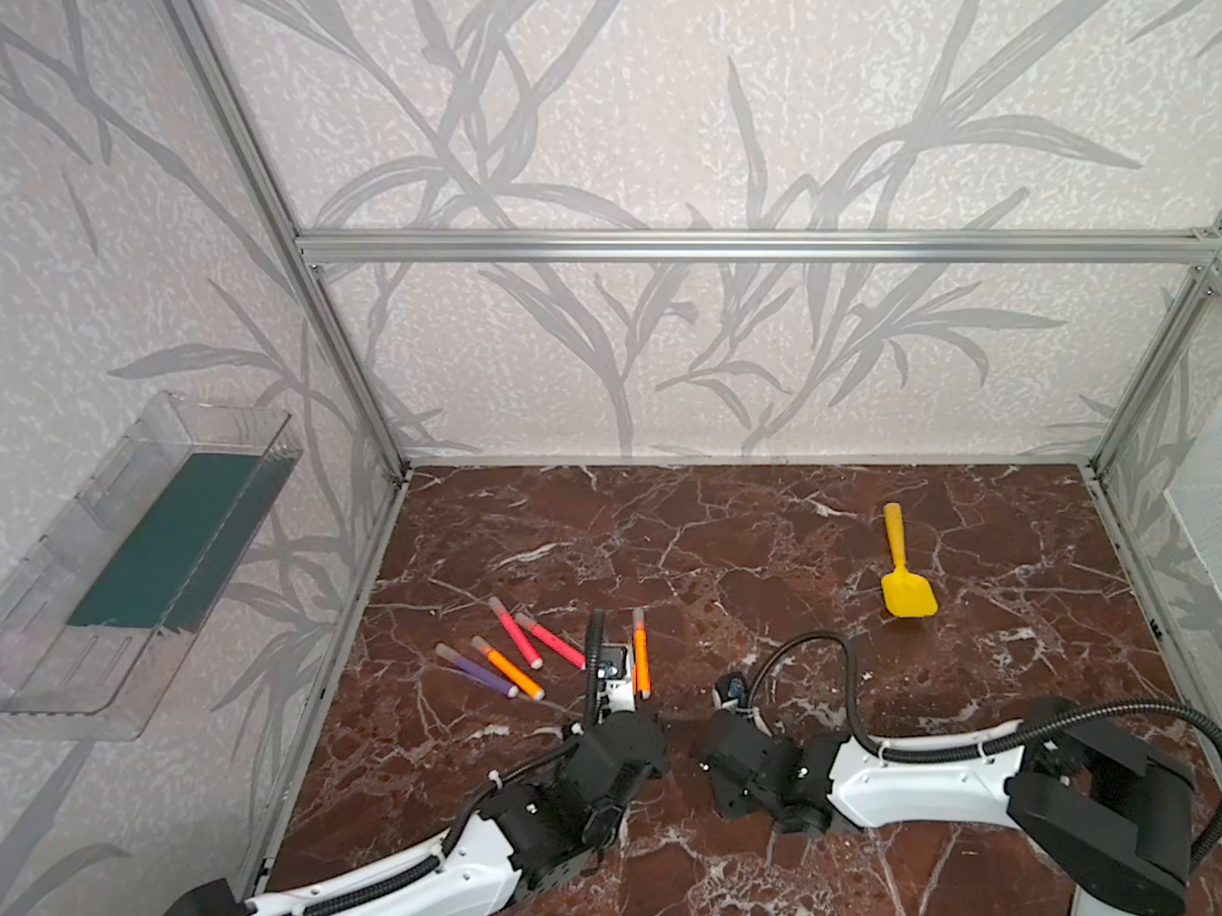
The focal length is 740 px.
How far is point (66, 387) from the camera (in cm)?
65.3
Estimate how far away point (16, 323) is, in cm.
60.5
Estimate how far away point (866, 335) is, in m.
1.108
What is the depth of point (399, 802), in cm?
88.2
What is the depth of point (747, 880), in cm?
82.4
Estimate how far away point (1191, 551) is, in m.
0.878
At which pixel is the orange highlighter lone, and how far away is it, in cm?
(534, 690), 96.4 cm
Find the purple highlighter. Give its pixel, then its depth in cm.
(446, 653), 100.1 cm
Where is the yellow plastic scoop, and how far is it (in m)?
(907, 594), 1.060 m
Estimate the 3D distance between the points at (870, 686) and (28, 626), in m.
0.865
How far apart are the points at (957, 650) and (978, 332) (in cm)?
47.1
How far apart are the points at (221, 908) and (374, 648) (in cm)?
60.0
